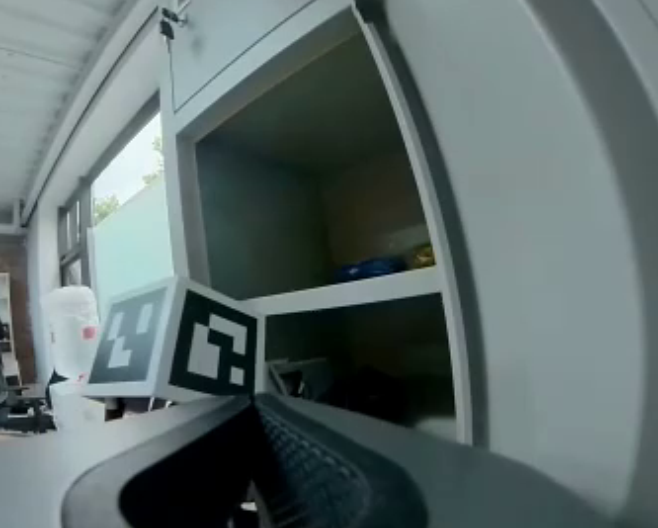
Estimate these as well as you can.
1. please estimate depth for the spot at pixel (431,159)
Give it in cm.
roughly 17.8 centimeters
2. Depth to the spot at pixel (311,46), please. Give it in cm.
roughly 22.4 centimeters
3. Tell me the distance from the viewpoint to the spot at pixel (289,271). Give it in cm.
roughly 47.3 centimeters
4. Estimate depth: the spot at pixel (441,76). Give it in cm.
roughly 14.8 centimeters
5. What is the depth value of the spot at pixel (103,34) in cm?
roughly 117.4 centimeters
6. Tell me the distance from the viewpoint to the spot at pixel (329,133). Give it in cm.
roughly 43.5 centimeters
